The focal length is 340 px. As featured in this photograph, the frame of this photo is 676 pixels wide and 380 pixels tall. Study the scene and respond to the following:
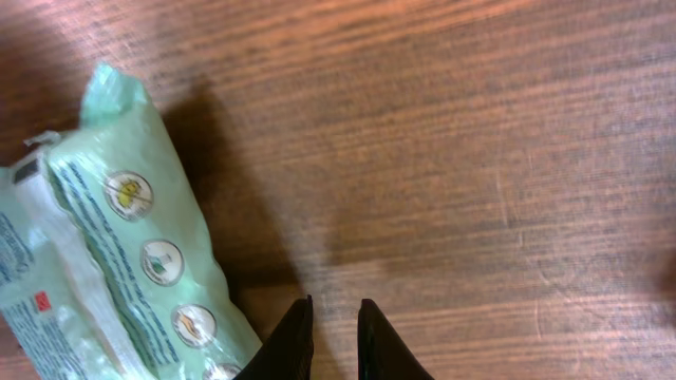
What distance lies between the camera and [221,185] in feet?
0.358

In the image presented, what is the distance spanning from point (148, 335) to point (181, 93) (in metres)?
0.071

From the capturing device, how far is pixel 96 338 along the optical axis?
9.4cm

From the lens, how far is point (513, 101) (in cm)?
9.2

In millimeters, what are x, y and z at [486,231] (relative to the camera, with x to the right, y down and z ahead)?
(45, 13, 101)

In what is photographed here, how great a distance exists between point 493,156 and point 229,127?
0.255 ft

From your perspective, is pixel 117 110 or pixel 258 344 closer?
pixel 117 110

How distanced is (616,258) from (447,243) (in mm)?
48

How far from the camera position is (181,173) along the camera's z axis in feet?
0.310

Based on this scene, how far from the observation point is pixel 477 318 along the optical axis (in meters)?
0.108

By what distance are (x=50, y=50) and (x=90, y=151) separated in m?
0.052

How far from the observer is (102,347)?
0.095 meters

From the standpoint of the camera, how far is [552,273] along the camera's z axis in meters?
0.102

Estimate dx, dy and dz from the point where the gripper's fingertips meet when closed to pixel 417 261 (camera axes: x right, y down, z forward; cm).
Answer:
(2.6, -1.2, 1.2)

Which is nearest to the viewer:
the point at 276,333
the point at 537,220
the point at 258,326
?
the point at 276,333

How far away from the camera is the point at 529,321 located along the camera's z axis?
10.6 centimetres

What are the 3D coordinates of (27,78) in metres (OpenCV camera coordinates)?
(-0.099, -0.036, 0.109)

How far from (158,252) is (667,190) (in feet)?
0.449

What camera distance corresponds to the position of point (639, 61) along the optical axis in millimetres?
86

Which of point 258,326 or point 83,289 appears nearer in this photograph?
point 83,289

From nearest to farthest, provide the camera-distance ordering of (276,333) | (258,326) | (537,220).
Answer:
1. (276,333)
2. (537,220)
3. (258,326)

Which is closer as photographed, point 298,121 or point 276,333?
point 276,333

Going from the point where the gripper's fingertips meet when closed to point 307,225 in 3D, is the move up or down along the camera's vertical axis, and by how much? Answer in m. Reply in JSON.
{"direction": "up", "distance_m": 0.023}

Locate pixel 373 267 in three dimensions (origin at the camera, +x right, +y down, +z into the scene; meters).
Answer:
(0.012, 0.025, 0.109)

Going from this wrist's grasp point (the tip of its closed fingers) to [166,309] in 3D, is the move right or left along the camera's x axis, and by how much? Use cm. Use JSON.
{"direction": "left", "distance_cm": 4.6}

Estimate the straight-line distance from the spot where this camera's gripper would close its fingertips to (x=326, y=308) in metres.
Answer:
0.021

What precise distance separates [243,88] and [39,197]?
0.195 ft
